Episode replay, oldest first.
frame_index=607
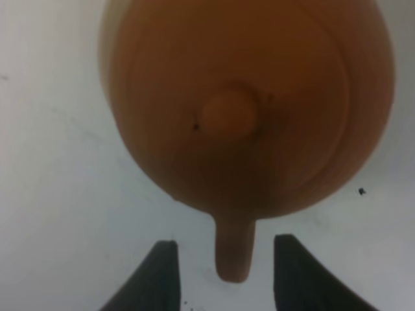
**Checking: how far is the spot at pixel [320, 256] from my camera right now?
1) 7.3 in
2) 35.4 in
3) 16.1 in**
1

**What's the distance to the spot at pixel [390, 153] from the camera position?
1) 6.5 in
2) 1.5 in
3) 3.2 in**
1

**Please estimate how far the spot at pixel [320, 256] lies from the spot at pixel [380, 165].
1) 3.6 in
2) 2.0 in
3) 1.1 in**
2

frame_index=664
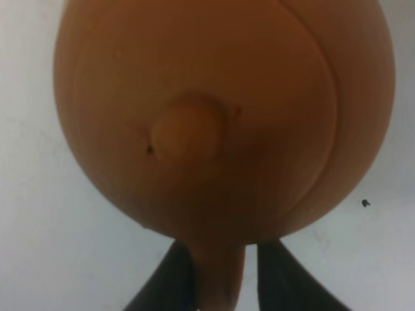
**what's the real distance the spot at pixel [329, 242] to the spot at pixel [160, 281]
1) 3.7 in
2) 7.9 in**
1

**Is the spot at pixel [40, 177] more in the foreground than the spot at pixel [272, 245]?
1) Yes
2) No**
2

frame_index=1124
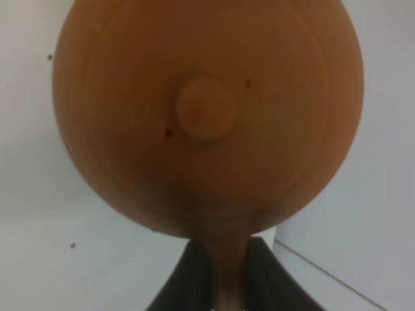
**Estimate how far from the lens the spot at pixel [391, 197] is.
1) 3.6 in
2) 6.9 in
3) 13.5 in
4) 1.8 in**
3

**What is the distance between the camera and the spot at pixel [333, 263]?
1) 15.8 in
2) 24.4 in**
1

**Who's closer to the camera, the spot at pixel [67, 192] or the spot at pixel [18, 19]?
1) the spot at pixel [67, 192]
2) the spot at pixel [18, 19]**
2

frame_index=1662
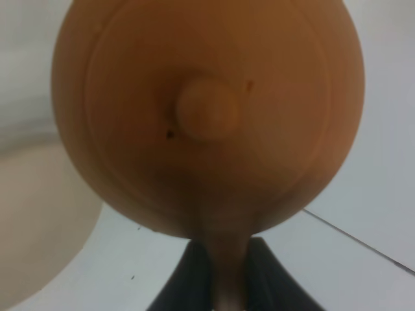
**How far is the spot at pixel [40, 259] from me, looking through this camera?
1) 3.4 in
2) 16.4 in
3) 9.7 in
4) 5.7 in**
3

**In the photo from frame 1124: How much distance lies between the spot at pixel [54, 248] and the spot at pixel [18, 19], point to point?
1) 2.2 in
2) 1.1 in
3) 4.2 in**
3

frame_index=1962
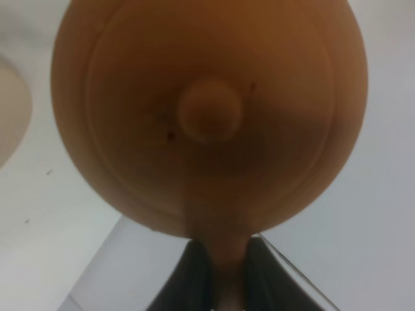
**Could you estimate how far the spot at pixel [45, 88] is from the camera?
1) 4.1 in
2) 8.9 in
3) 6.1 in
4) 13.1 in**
2

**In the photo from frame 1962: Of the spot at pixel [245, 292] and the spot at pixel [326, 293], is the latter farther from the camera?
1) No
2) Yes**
2

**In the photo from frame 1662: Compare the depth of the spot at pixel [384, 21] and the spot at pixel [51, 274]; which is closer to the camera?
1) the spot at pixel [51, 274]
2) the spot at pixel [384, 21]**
1

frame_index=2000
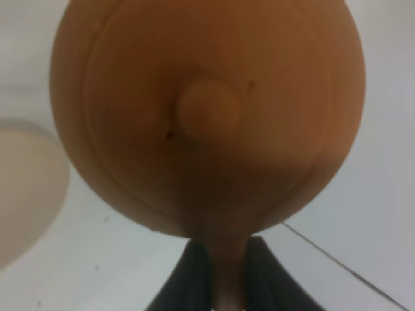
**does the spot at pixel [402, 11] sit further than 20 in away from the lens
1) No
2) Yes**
1

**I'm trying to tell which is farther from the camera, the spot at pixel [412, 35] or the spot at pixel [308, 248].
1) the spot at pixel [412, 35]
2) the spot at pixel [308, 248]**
2

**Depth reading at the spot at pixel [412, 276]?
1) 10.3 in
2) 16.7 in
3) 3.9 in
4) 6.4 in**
2

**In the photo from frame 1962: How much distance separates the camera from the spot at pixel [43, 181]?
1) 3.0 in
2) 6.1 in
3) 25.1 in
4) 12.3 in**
4

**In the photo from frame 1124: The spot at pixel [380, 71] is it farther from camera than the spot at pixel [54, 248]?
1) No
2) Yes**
2

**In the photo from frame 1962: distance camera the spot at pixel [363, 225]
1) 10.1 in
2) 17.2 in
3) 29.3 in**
2

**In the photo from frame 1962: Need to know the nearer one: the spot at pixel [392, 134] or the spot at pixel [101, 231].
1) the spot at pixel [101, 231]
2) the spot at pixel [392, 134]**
2

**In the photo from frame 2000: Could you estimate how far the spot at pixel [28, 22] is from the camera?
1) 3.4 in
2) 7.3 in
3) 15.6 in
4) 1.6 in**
2

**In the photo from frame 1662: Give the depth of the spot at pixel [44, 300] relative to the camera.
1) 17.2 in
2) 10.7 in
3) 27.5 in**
2

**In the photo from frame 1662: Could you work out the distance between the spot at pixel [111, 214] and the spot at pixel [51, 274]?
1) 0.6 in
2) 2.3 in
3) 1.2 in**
2

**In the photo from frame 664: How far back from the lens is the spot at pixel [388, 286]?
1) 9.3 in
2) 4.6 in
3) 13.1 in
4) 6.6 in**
4

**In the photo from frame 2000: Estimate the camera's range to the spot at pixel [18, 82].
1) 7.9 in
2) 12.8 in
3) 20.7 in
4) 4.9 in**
1

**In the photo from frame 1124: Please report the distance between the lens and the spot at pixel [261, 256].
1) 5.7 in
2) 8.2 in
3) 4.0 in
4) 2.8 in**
3

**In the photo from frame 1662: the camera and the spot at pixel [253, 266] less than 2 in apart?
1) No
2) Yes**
1

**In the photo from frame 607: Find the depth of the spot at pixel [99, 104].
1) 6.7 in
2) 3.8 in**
1

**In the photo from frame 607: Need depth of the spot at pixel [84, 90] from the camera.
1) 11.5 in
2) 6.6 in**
2

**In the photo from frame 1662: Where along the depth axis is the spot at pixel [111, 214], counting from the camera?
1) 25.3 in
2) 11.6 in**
2

